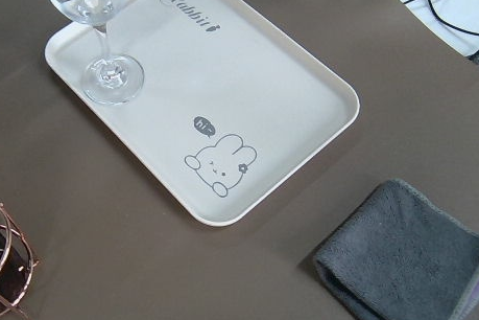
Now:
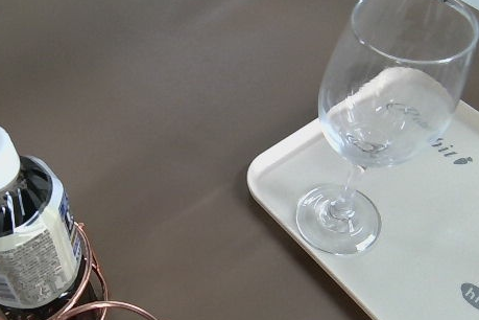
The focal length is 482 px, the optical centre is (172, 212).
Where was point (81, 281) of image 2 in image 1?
out of view
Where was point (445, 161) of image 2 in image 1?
[200, 29]
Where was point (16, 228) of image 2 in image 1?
out of view
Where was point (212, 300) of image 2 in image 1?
[16, 145]
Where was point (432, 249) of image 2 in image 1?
[179, 95]
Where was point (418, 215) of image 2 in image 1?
[173, 72]
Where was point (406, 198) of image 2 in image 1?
[167, 60]
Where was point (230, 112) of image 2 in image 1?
[40, 1]
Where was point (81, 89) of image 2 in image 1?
out of view
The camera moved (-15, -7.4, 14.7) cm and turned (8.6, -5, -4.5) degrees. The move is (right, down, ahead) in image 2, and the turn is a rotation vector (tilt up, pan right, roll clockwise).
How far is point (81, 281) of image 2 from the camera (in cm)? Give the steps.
Same point in image 1: out of view, so can't triangulate
Depth by eye: about 28.3 cm
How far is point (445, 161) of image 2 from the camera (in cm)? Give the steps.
Same point in image 1: (200, 29)
Lens distortion: small
With the camera's turn undone = (200, 29) rotated by (-8.6, 5, 4.5) degrees = (251, 111)
Disparity in x = 251 - 445 = -194 px
Pixels from centre = 251 - 172 = 79 px
Depth = (focal length * move right - pixels from centre * move ahead) / disparity = (482 * (-15) - 79 * 14.7) / (-194) = (-7230 - 1161.3) / (-194) = -8391.3 / (-194) = 43.3 cm
